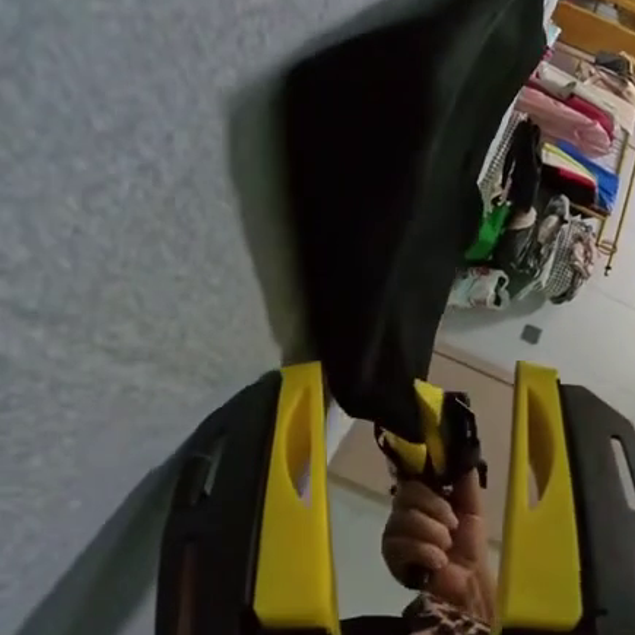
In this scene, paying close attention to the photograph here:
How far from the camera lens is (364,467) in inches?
99.94

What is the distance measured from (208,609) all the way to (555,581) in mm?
62

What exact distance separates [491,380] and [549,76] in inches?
80.22

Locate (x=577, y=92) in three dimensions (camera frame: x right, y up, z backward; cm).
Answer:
(151.5, 148.2, -204.9)

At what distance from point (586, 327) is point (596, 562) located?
285.4 cm

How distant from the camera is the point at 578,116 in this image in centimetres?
204.3

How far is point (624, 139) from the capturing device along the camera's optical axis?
2.254 meters

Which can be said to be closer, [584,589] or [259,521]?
[584,589]

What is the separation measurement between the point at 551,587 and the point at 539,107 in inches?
111.26

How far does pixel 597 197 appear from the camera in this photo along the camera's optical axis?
6.860 feet

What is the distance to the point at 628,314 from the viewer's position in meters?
2.260

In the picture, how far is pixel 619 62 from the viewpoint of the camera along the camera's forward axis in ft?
7.060

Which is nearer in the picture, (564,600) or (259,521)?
(564,600)

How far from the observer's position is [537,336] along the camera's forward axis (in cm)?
243.0

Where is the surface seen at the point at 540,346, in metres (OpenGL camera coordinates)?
(1.442, -0.164, -2.412)

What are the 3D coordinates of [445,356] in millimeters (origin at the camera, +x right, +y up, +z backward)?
(824, -246, -2563)

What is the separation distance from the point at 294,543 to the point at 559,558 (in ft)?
0.164

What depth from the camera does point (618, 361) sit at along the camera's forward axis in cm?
222.9

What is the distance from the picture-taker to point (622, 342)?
2242mm

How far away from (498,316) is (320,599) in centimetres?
274.2
